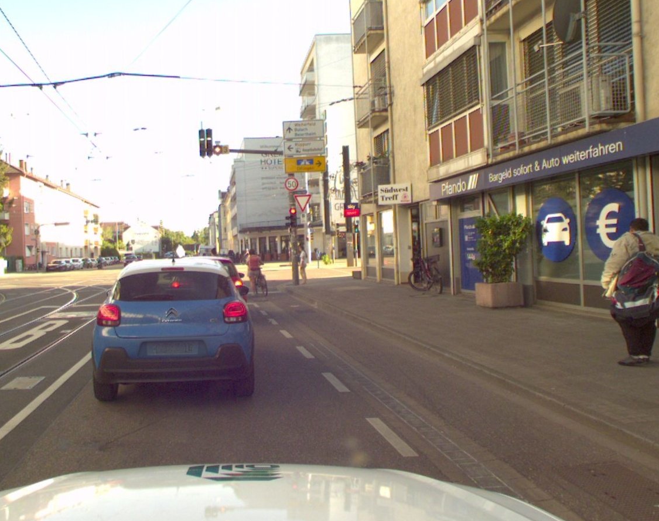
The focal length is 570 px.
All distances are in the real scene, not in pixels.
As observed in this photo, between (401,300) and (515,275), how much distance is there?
279 cm

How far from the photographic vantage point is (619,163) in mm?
10668

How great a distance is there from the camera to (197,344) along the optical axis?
5.46m

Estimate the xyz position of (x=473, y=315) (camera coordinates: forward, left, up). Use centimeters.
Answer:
(1121, -252, -98)

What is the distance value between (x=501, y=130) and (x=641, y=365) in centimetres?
632

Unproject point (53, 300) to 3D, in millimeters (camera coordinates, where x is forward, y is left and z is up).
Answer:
(18484, 9695, -1382)

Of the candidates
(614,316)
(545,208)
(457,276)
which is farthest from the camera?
(457,276)

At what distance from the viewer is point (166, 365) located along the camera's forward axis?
542 cm

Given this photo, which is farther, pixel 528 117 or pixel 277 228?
pixel 277 228

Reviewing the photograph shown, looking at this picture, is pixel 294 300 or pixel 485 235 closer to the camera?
pixel 485 235

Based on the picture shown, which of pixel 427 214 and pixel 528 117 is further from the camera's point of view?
pixel 427 214

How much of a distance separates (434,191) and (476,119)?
279 centimetres

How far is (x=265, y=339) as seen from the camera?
992 centimetres

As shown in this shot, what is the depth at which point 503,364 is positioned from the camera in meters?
7.10

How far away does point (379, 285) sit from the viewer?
19.6 meters

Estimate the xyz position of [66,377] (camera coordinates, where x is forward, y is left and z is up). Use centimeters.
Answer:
(659, 327, -144)

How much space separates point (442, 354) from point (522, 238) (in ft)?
15.9

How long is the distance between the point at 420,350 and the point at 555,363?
6.51ft

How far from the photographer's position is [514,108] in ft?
40.2

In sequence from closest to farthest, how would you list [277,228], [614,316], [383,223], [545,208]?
[614,316] → [545,208] → [383,223] → [277,228]

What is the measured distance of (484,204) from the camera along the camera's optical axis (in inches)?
557

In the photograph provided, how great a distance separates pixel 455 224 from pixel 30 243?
65.5m

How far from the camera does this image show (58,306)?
16.0 metres
